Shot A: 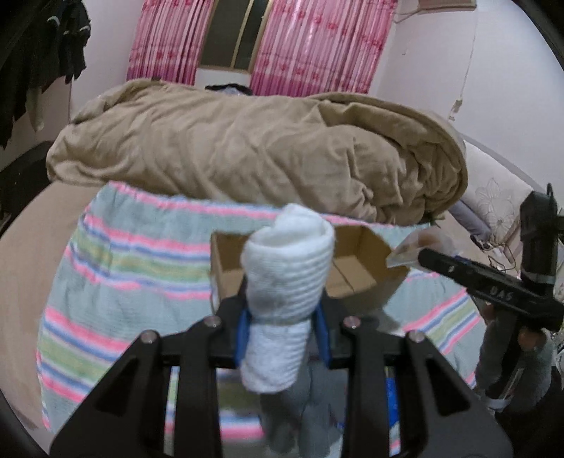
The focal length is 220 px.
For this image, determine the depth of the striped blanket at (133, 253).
263mm
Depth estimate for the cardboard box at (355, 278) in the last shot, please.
333mm
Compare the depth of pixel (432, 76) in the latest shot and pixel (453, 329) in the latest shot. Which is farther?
pixel (432, 76) in the latest shot
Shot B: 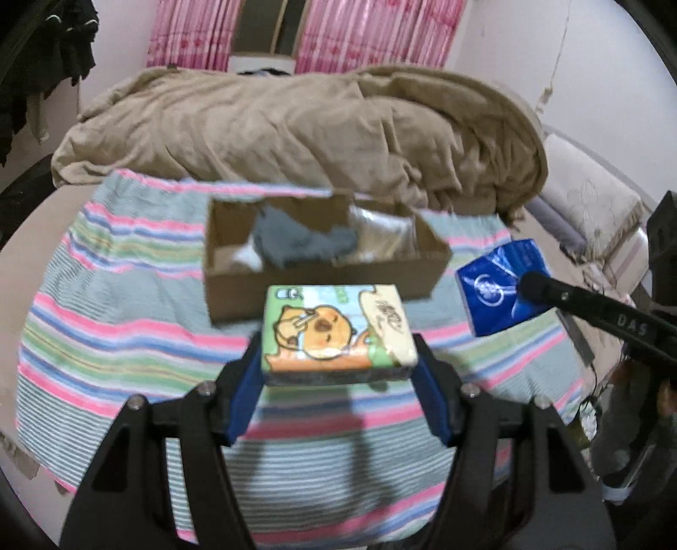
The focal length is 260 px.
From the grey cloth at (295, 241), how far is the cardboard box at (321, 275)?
36mm
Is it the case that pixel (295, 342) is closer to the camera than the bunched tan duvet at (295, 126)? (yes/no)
yes
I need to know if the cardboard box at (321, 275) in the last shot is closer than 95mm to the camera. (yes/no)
no
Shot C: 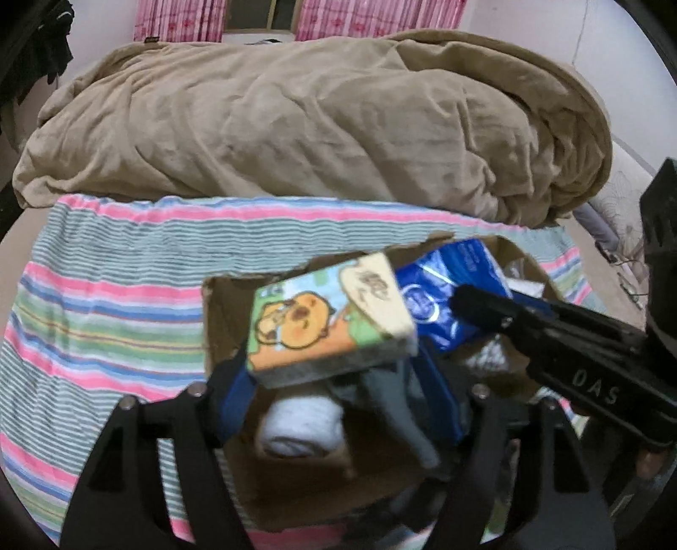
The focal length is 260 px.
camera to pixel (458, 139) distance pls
264mm
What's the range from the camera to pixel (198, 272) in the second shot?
272mm
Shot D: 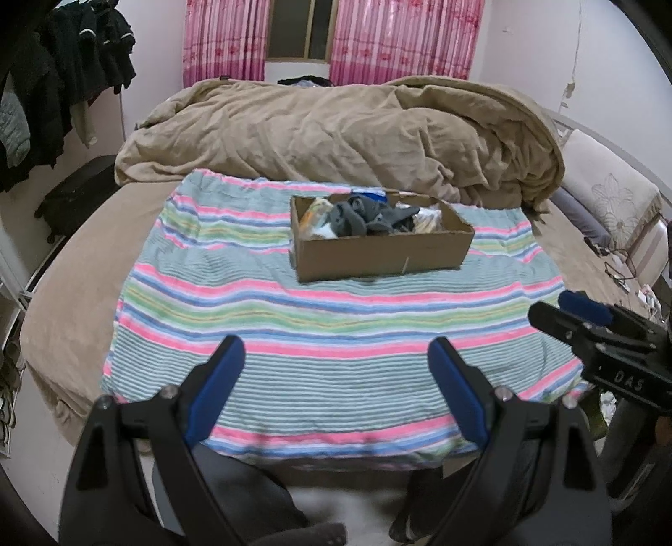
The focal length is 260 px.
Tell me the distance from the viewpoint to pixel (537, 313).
132mm
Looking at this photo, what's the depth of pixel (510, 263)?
406mm
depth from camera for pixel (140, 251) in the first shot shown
269mm
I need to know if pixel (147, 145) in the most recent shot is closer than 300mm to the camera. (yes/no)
no
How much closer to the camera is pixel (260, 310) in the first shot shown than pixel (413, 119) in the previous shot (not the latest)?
160mm
